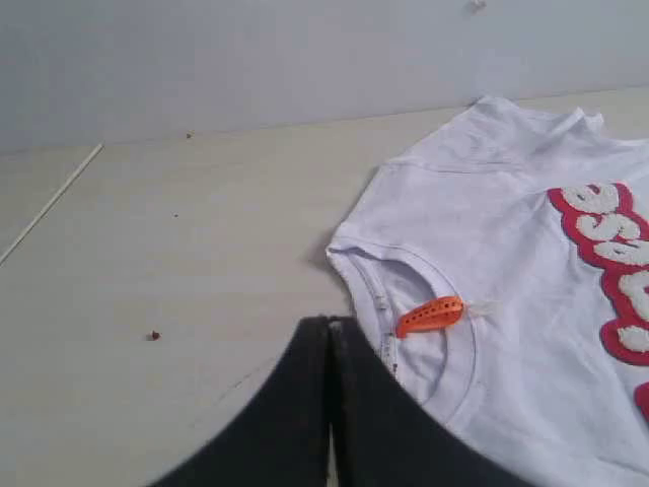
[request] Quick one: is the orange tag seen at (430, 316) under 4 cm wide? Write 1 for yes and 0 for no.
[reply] 1
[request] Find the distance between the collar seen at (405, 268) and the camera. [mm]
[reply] 407 mm
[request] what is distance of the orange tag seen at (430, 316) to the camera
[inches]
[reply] 14 in
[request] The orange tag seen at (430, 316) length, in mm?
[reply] 52 mm
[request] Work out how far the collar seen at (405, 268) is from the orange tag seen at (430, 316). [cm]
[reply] 7 cm
